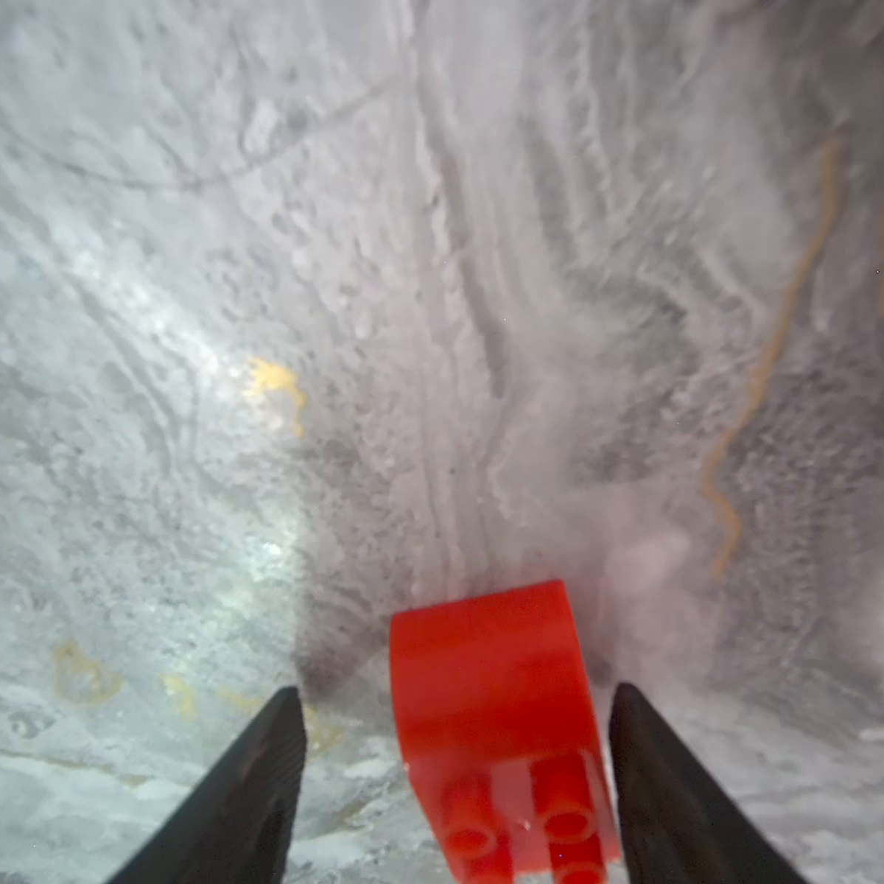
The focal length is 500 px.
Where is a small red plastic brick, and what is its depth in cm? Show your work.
Position in the image: (495, 720)
Edges: (406, 768), (596, 728)
Size in pixels = sqrt((596 - 406)^2 + (768 - 728)^2) = 194 px
Physical size: about 3.1 cm
Depth = focal length * physical size / size in pixels = 500 * 3.1 / 194 = 8.0 cm
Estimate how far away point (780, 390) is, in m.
0.07
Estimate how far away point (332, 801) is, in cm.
11.7
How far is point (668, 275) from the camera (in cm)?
6.6
